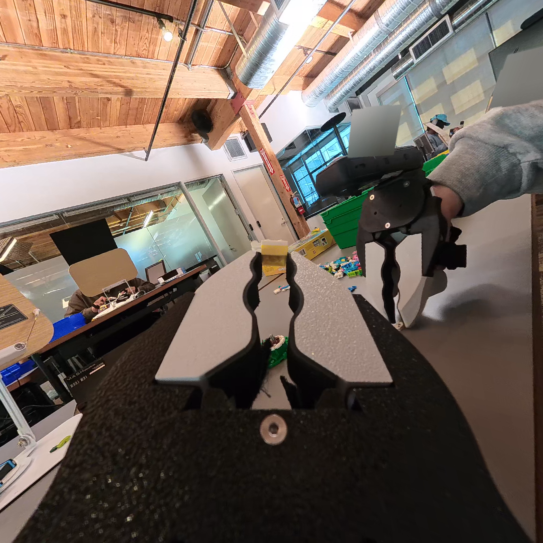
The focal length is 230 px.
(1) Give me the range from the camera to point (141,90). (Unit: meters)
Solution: Around 2.77 m
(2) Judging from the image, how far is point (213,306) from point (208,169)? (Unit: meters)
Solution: Around 5.14 m
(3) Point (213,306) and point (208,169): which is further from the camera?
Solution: Point (208,169)
